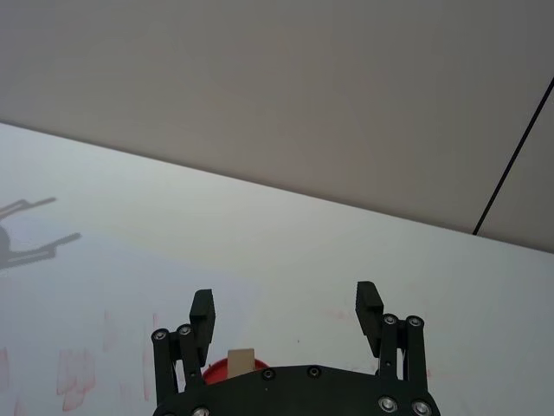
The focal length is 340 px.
[request] From where this photo was taken, how far away is the surface at (537, 295)?
[reply] roughly 37.1 centimetres
[request] Is the surface at (532, 183) at less than 80 centimetres from the camera? Write 1 for yes and 0 for no.
[reply] 1
[request] How far is the surface at (207, 100) from where the picture was taken?
[reply] roughly 44.9 centimetres
[request] Is the camera closer to the surface at (467, 31) than to the surface at (217, 178)? Write 1 for yes and 0 for no.
[reply] 1
[request] Camera distance of the surface at (315, 241)?
[reply] roughly 40.2 centimetres
